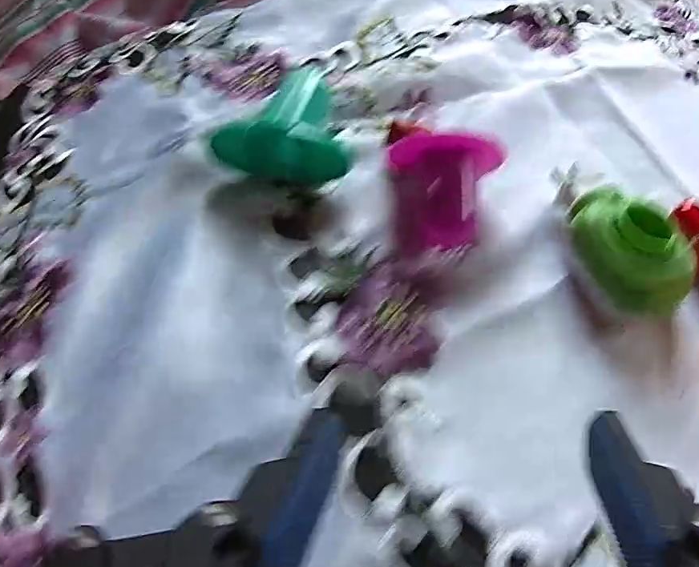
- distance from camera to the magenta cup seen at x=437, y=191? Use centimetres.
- 21.2 cm
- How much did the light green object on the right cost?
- I can't tell its price from the photo.
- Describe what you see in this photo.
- A dark green, a magenta and a light green plastic object sit on a white cloth decorated with purple flowers and cutwork, with bits of red visible near two of them. Two dark gripper fingers with blue parts reach in from the bottom, and a reddish patterned fabric shows in the top left corner. The picture is somewhat blurry.
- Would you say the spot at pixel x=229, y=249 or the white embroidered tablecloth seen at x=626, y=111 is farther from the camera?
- the white embroidered tablecloth seen at x=626, y=111
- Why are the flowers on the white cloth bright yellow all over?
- They aren't; they're mostly purple.
